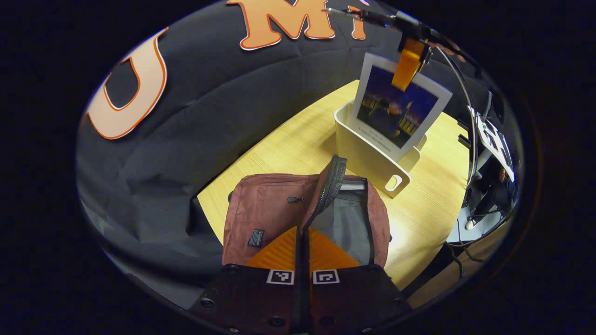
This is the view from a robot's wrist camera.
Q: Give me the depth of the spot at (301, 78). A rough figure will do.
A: 0.44 metres
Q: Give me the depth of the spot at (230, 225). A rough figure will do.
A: 0.30 metres
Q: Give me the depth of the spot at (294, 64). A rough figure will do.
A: 0.36 metres
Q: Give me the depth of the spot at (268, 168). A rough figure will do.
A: 0.48 metres
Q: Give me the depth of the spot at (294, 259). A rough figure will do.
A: 0.09 metres
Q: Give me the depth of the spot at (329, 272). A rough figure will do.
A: 0.06 metres
